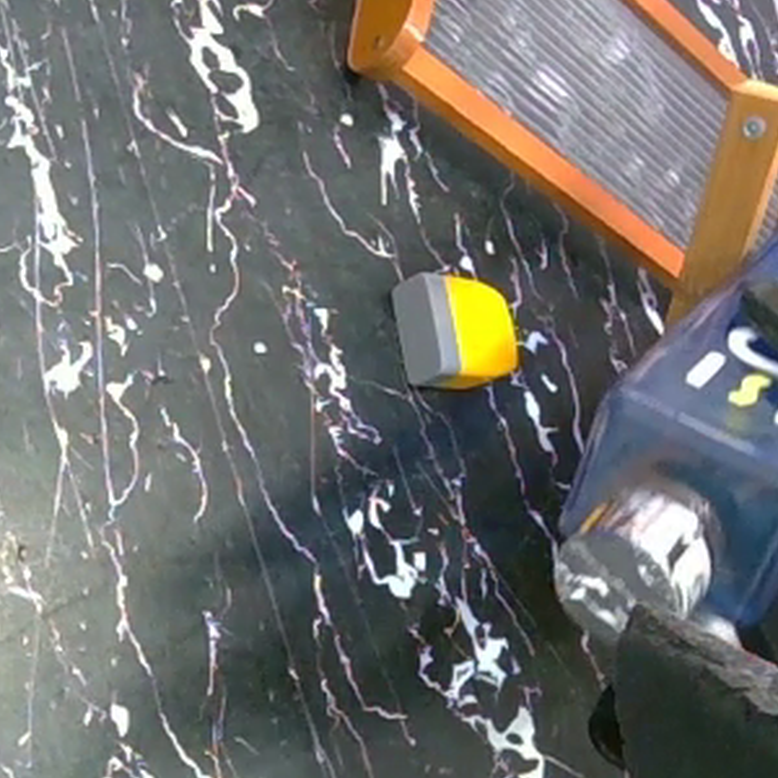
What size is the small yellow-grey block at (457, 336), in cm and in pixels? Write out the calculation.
True size ~ 4.6 cm
Opposite edges: (445, 276), (468, 388)
Apparent size = sqrt((468 - 445)**2 + (388 - 276)**2) = 114 px
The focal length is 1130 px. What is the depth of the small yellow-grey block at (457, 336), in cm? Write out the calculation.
Distance = focal length * true size / apparent size = 1130 * 4.6 / 114 = 45.6 cm
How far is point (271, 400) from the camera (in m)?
0.41
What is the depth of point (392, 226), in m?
0.48
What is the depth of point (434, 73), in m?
0.48
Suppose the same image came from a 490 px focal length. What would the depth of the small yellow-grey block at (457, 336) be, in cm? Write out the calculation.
Distance = focal length * true size / apparent size = 490 * 4.6 / 114 = 19.8 cm
